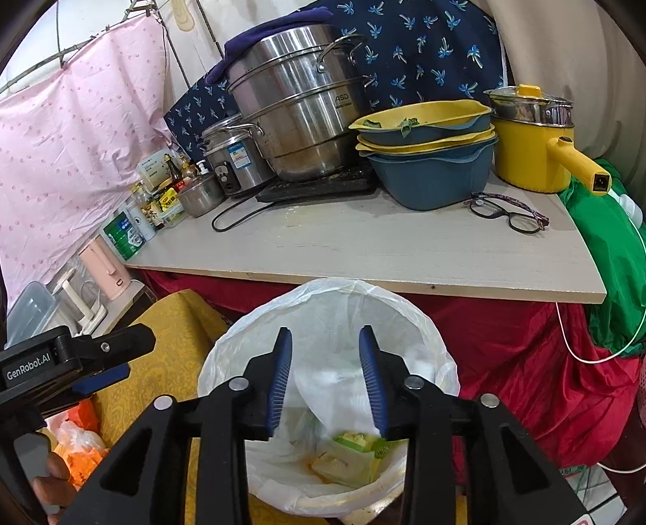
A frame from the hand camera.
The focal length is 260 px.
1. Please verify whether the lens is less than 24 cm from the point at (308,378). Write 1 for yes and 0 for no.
0
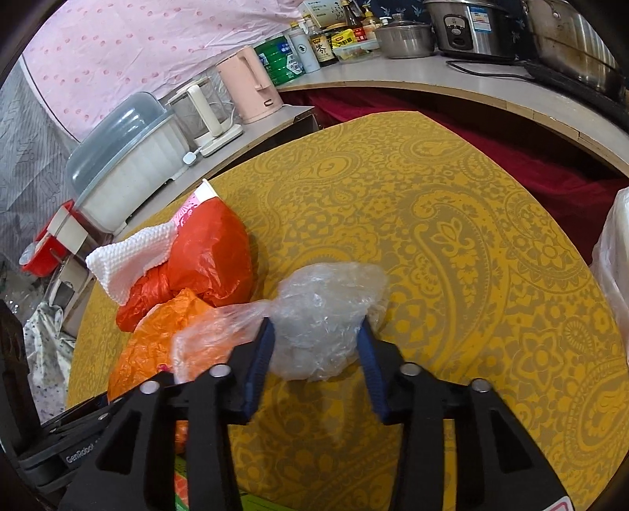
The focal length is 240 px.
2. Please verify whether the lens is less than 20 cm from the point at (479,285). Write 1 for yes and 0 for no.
1
